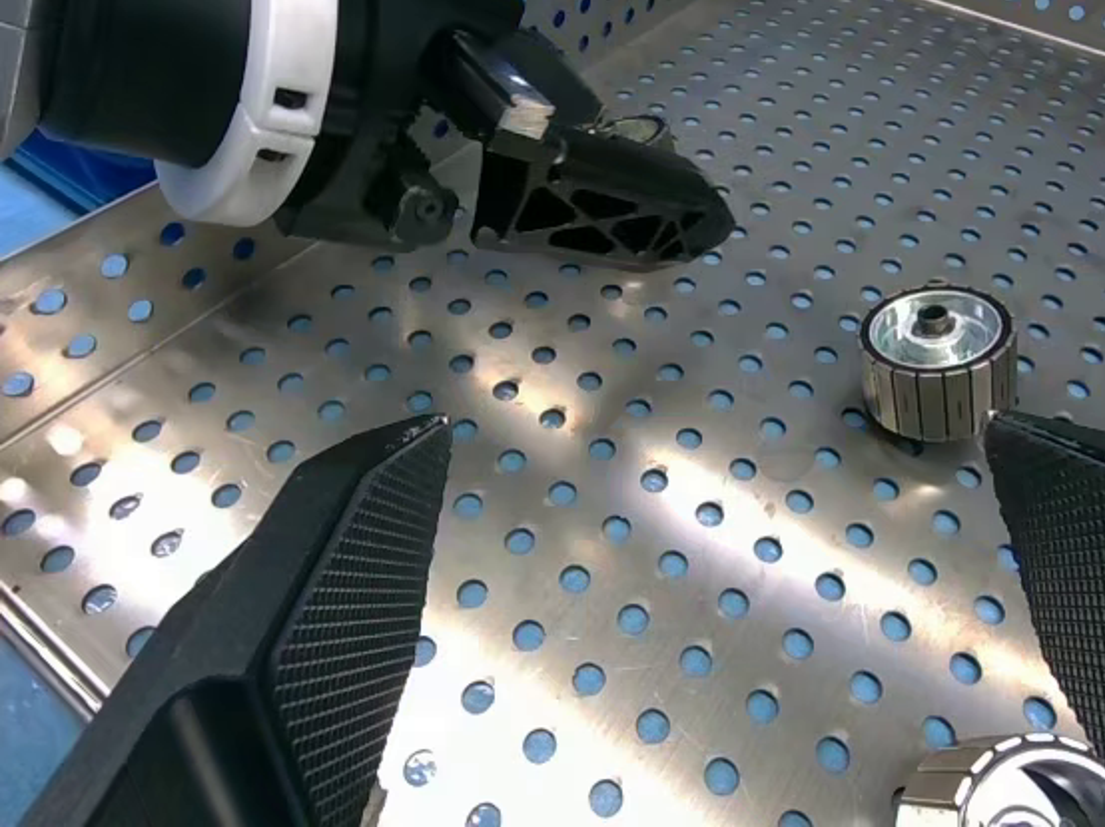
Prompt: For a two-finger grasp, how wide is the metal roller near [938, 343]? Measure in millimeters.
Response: Around 35 mm

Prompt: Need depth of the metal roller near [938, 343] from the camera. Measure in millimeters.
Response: Around 194 mm

